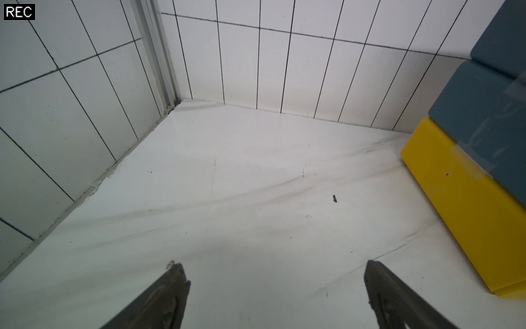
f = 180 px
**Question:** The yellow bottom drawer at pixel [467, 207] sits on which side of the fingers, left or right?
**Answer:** right

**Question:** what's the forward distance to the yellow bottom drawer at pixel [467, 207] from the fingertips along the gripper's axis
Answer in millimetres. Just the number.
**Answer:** 104

